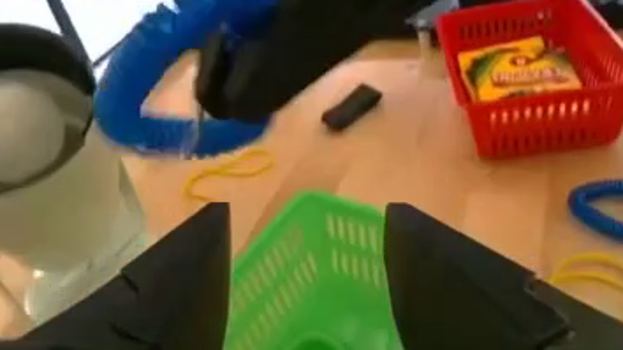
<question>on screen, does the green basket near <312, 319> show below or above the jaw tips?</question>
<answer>In the image, the green basket near <312, 319> is below the jaw tips.</answer>
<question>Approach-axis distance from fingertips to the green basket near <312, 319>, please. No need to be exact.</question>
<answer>Estimated 18 centimetres.</answer>
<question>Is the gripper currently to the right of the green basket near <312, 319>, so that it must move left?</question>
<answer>no</answer>
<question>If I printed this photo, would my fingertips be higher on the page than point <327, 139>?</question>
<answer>No.</answer>
